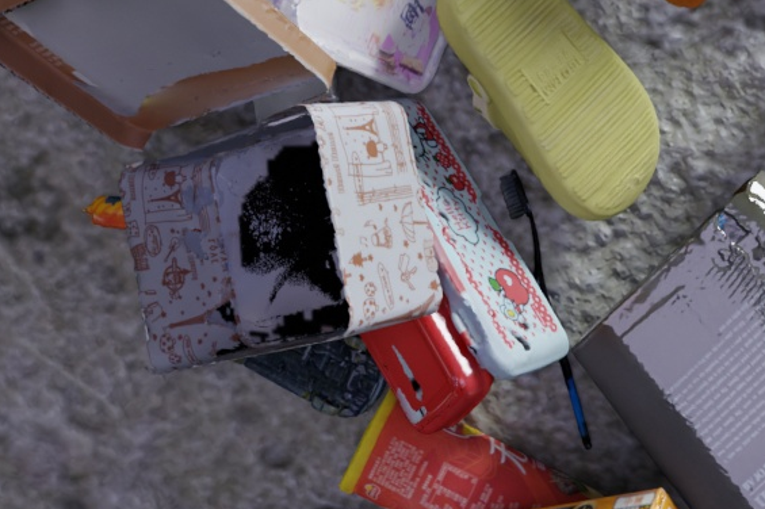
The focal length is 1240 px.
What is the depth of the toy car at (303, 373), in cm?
80.3
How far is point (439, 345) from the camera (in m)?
0.731
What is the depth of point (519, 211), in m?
0.808
